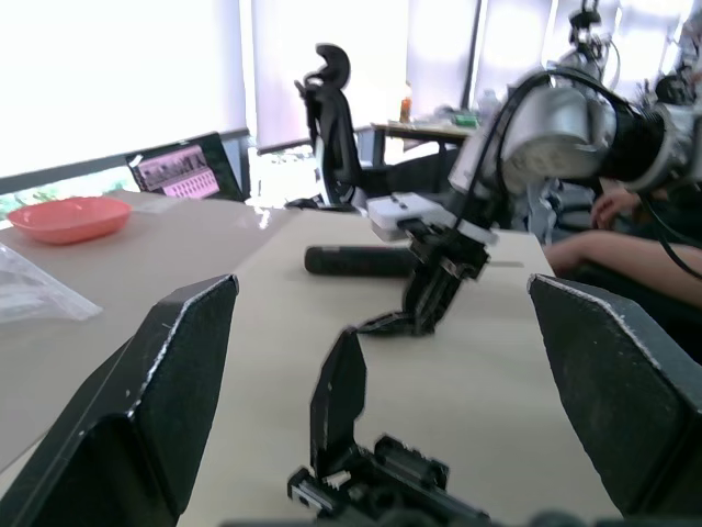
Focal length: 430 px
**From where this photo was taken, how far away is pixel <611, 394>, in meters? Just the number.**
0.071

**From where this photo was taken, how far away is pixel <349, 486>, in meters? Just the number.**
0.196

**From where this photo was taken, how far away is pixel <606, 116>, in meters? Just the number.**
0.315

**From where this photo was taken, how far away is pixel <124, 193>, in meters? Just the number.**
0.848

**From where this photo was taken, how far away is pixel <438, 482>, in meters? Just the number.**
0.202

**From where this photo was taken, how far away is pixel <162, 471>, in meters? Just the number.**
0.064

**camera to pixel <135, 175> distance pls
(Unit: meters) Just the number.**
0.916

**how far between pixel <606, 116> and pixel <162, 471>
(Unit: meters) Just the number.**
0.361

